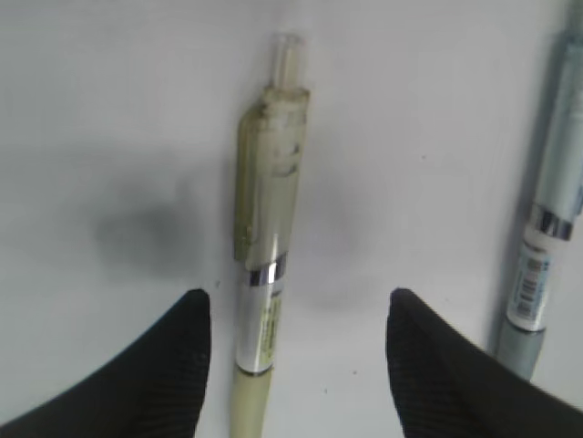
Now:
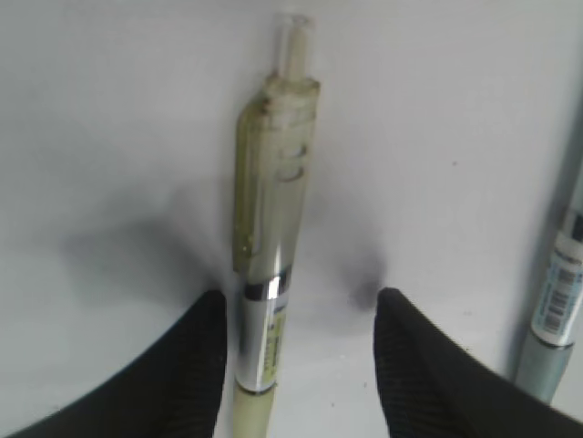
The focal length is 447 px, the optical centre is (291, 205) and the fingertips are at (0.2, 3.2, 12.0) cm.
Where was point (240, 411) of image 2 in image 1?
[240, 391]
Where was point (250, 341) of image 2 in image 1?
[249, 324]
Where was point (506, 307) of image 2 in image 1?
[483, 294]
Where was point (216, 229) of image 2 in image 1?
[219, 214]
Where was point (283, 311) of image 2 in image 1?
[279, 296]
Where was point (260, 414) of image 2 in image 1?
[258, 395]
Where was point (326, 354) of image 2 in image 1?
[319, 339]
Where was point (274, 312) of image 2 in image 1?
[271, 297]
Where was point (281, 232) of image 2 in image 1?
[277, 222]
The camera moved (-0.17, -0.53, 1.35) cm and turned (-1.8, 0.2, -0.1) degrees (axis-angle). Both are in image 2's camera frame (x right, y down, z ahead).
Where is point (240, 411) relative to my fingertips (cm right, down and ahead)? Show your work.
Same point in image 1: (240, 391)
Lens distortion: small
Without the rotation = (240, 391) rotated by (1.8, -0.2, 0.1) degrees = (239, 375)
Shift in y = 375 - 411 = -36 px
Pixels from centre = 375 - 205 = 170 px
Depth = (focal length · move down - pixels from centre · move ahead) / shift = (447 · (-0.53) - 170 · 1.35) / (-36) = (-236.91 - 229.5) / (-36) = -466.41 / (-36) = 13.0 cm
Right of the camera = (x - centre x) · depth / focal length = (240 - 291) · 13.0 / 447 = -1.5 cm
Down from the camera = (y - centre y) · depth / focal length = (411 - 205) · 13.0 / 447 = 6.0 cm
From the fingertips = (right, down, depth) - fingertips = (-1.5, 6.0, 13.0) - (0.2, 3.2, 12.0) = (-1.7, 2.8, 1.0) cm
Between the fingers? no
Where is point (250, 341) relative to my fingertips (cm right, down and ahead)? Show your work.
Same point in image 1: (249, 324)
Lens distortion: small
Without the rotation = (249, 324) rotated by (1.8, -0.2, 0.1) degrees = (248, 309)
Shift in y = 309 - 341 = -32 px
Pixels from centre = 309 - 205 = 104 px
Depth = (focal length · move down - pixels from centre · move ahead) / shift = (447 · (-0.53) - 104 · 1.35) / (-32) = (-236.91 - 140.4) / (-32) = -377.31 / (-32) = 11.8 cm
Right of the camera = (x - centre x) · depth / focal length = (250 - 291) · 11.8 / 447 = -1.1 cm
Down from the camera = (y - centre y) · depth / focal length = (341 - 205) · 11.8 / 447 = 3.6 cm
From the fingertips = (right, down, depth) - fingertips = (-1.1, 3.6, 11.8) - (0.2, 3.2, 12.0) = (-1.3, 0.4, -0.2) cm
Between the fingers? yes
